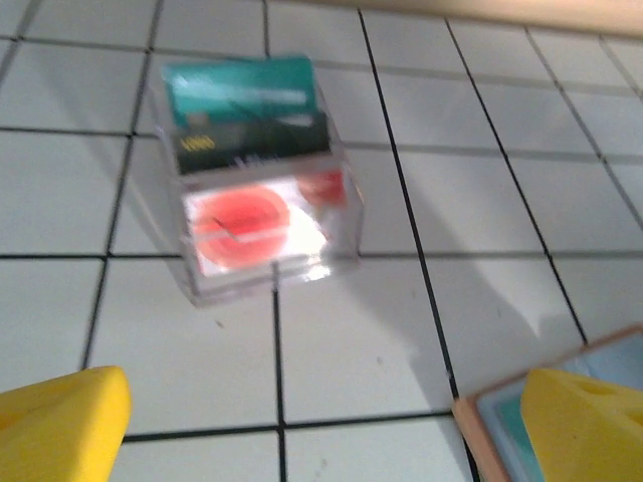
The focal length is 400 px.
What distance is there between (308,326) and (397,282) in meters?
0.066

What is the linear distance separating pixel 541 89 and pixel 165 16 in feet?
1.223

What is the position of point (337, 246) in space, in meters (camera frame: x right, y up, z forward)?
(0.011, -0.002, 0.255)

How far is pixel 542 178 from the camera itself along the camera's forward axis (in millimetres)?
332

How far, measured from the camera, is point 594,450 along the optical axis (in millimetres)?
72

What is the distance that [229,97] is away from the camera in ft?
0.748

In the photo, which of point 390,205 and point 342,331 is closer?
point 342,331

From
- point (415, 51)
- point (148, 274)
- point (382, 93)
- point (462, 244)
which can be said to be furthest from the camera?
point (415, 51)

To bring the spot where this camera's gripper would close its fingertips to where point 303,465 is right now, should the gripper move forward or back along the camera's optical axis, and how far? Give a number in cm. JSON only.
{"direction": "forward", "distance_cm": 10.1}

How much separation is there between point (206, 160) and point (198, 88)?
0.040 m

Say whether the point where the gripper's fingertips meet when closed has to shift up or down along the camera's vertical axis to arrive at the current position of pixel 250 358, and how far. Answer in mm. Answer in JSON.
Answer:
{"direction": "down", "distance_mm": 29}

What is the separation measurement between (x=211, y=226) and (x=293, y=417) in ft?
0.356

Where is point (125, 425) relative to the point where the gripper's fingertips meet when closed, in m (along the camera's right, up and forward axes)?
(-0.047, -0.009, -0.001)

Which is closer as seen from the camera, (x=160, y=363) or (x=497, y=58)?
(x=160, y=363)

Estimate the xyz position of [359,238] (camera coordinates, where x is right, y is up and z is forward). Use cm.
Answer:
(2.7, 0.3, 26.8)

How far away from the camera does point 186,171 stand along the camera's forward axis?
8.47 inches

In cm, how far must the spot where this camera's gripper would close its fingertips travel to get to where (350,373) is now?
13.5

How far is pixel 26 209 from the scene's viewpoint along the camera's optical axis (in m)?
0.242

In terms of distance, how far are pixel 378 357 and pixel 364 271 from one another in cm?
5.6

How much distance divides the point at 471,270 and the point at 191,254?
0.600 feet

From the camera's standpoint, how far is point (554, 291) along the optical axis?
0.897 ft

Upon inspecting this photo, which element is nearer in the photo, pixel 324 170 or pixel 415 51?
pixel 324 170

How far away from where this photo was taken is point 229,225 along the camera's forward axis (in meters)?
0.213

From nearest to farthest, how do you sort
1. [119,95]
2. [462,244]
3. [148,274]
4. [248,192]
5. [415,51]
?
[248,192] < [148,274] < [462,244] < [119,95] < [415,51]

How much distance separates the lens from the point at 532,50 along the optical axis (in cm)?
43.8

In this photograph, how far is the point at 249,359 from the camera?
0.713 feet

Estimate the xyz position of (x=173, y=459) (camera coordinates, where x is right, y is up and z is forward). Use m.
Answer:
(-0.070, -0.103, 0.188)
